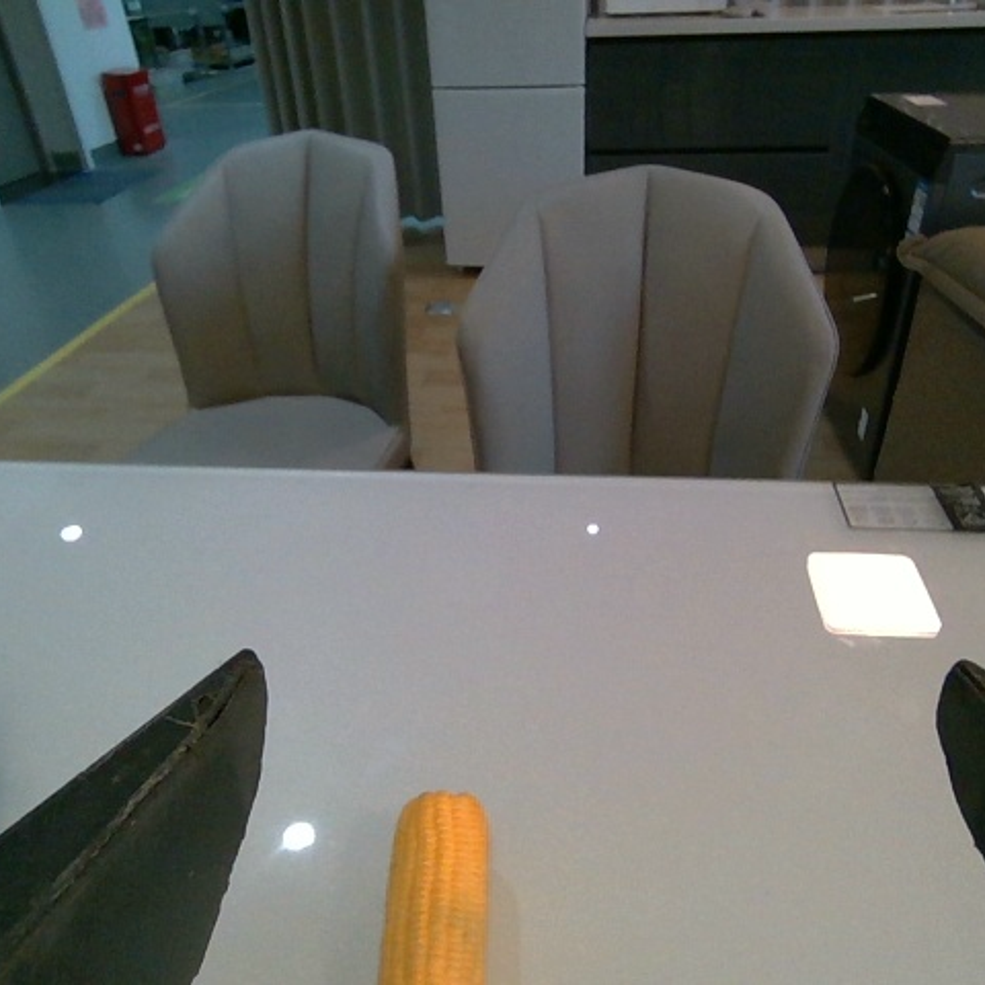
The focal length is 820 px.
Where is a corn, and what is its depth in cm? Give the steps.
Pixel: (436, 928)
Edge pixels: (389, 887), (488, 891)
Size in the image = sqrt((488 - 389)^2 + (891 - 887)^2) = 99 px
True size: about 4.8 cm
Distance = focal length * true size / size in the image = 820 * 4.8 / 99 = 39.8 cm
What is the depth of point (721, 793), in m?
0.51
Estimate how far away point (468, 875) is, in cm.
39.5
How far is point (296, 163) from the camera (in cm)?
133.5
